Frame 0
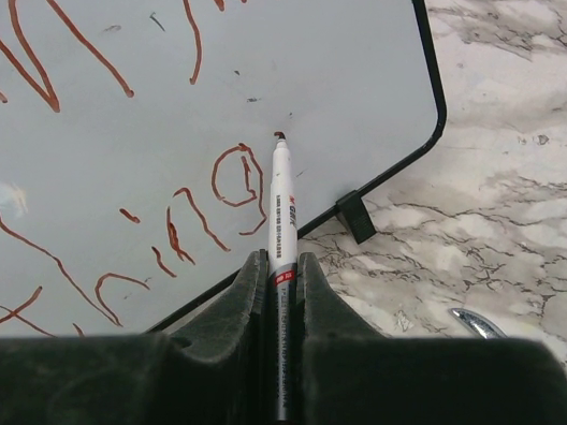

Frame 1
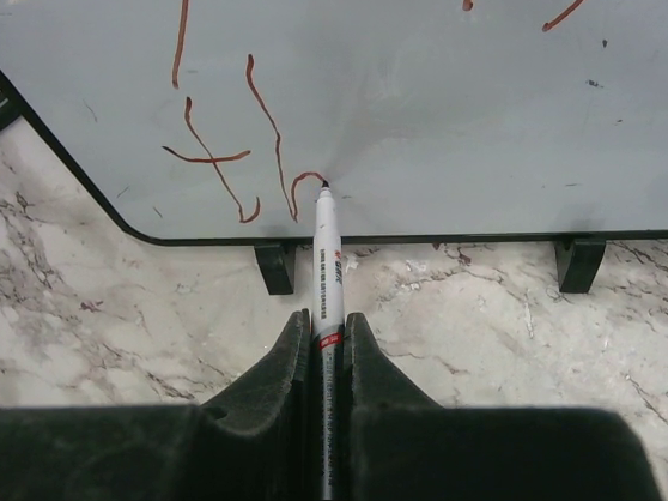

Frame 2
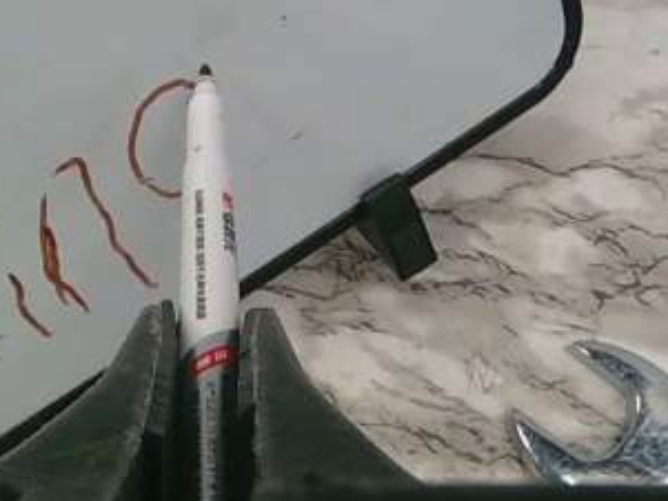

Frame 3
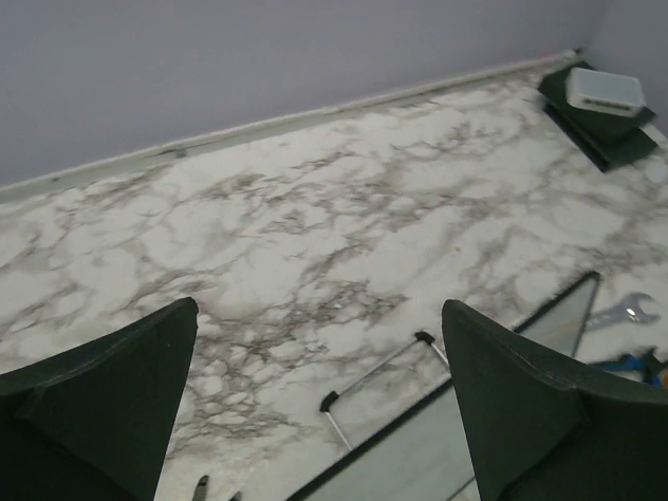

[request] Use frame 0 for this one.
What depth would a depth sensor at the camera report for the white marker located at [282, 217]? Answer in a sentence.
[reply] The z-distance from the camera to the white marker located at [282, 217] is 15.3 cm.
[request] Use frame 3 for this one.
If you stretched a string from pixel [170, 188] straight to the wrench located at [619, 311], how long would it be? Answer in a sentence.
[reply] Going straight from pixel [170, 188] to the wrench located at [619, 311] covers 62.8 cm.
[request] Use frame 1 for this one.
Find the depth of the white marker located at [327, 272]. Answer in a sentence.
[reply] The camera sees the white marker located at [327, 272] at a depth of 15.2 cm.
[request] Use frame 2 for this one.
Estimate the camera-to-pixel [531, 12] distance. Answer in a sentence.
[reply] The camera is separated from pixel [531, 12] by 23.3 cm.
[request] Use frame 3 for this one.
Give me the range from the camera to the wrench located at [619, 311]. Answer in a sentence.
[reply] The estimated depth of the wrench located at [619, 311] from the camera is 52.1 cm.
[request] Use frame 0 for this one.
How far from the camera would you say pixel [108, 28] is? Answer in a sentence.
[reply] Pixel [108, 28] is at a depth of 15.4 cm.
